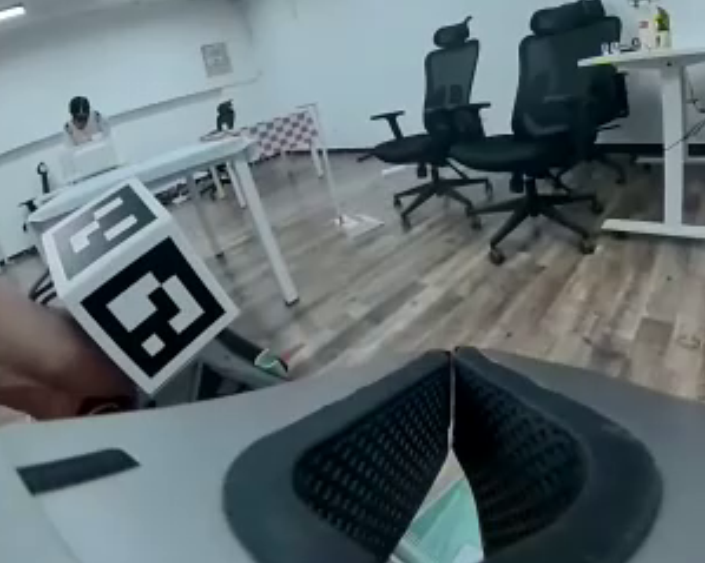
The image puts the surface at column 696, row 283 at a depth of 33.4 inches.
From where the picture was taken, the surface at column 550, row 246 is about 54.0 inches away.
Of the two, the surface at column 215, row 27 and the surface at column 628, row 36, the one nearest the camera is the surface at column 628, row 36.
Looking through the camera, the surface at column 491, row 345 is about 42.1 inches away.
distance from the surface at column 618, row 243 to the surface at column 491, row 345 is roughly 28.9 inches
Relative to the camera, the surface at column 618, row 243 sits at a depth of 46.8 inches.
